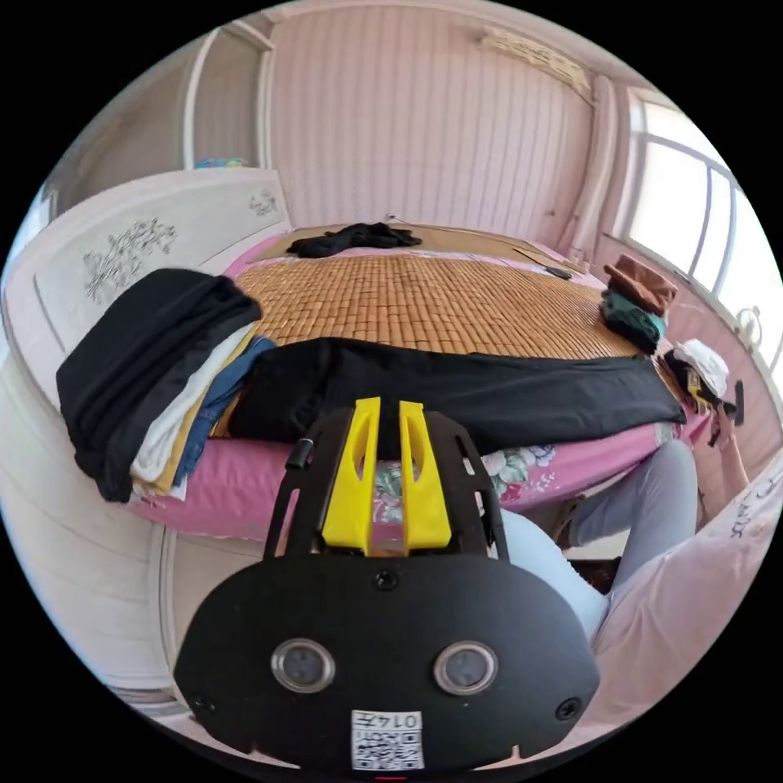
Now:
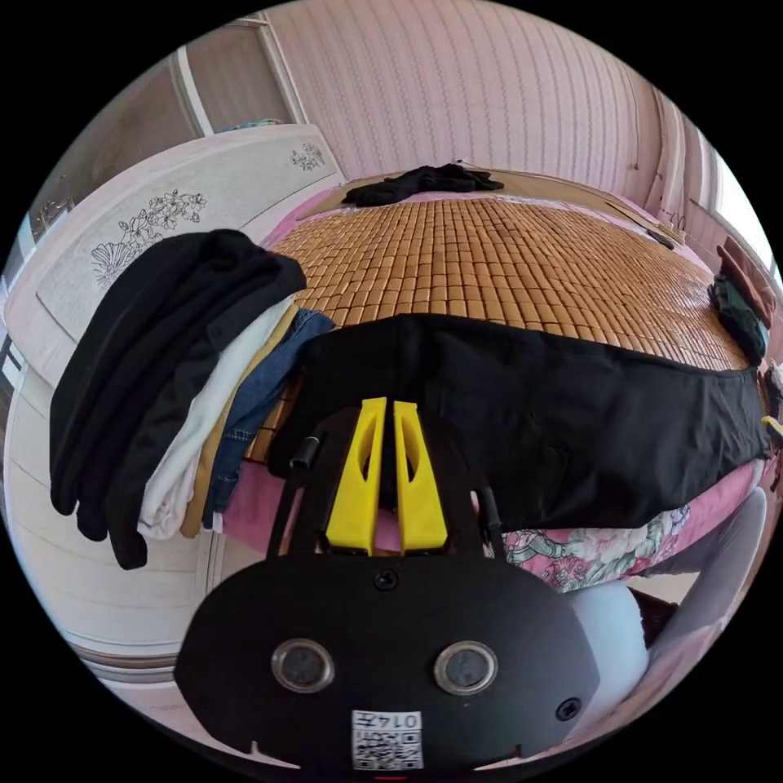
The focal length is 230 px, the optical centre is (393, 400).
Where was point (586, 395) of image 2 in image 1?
[441, 380]
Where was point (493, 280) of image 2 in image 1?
[388, 318]
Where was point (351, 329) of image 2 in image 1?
[288, 346]
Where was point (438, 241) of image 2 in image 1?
[356, 291]
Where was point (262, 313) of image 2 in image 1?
[236, 331]
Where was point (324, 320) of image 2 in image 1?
[270, 342]
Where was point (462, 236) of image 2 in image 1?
[374, 287]
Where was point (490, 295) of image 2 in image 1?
[384, 327]
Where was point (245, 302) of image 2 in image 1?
[229, 322]
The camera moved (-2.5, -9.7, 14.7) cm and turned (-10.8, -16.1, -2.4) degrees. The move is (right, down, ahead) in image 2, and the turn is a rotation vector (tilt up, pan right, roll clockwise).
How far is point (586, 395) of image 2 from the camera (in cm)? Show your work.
Match in image 1: (441, 380)
Lens distortion: too large to triangulate
Depth ≈ 21.2 cm
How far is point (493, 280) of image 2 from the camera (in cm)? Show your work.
Match in image 1: (388, 318)
Lens distortion: too large to triangulate
Depth ≈ 35.4 cm
